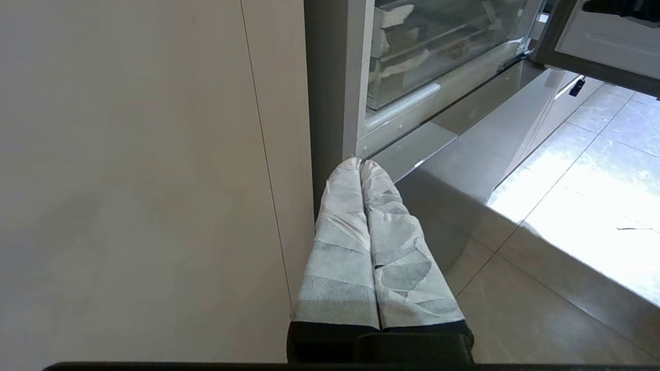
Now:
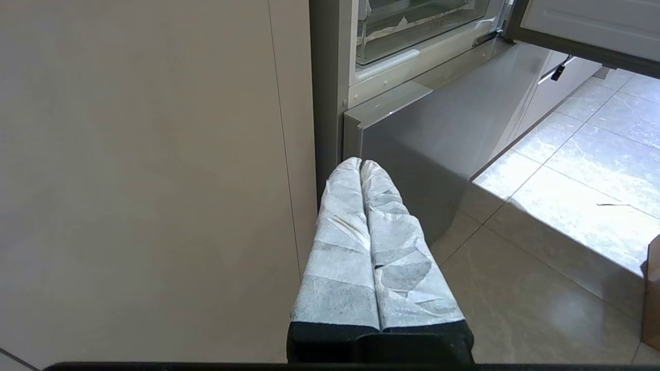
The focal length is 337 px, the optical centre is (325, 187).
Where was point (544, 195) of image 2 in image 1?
[560, 218]
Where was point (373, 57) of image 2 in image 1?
[388, 99]
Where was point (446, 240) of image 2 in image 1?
[457, 272]
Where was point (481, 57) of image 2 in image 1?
[509, 87]
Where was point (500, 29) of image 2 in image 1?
[527, 50]
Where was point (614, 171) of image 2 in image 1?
[633, 190]
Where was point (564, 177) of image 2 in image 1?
[580, 197]
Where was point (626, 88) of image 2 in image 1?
[639, 96]
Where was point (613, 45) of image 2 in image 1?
out of view
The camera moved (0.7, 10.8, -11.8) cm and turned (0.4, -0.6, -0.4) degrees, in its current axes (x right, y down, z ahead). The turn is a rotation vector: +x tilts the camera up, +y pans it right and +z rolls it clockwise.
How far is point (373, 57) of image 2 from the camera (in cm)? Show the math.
Match in image 1: (388, 99)
Lens distortion: small
Corrected for the turn = (388, 99) rotated by (-0.4, 0.6, 0.4) degrees = (392, 102)
Disparity in y = 102 - 57 = 45 px
Pixels from centre = 102 - 187 = -85 px
Depth = (focal length × move down - pixels from centre × move ahead) / disparity = (337 × 10.8 - (-85) × (-11.8)) / 45 = (3639.6 - 1003) / 45 = 2636.6 / 45 = 58.6 cm
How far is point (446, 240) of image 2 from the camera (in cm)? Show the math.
Match in image 1: (457, 272)
Lens distortion: small
Corrected for the turn = (457, 272) rotated by (-0.4, 0.6, 0.4) degrees = (461, 276)
Disparity in y = 276 - 240 = 36 px
Pixels from centre = 276 - 187 = 89 px
Depth = (focal length × move down - pixels from centre × move ahead) / disparity = (337 × 10.8 - 89 × (-11.8)) / 36 = (3639.6 - (-1050.2)) / 36 = 4689.8 / 36 = 130.3 cm
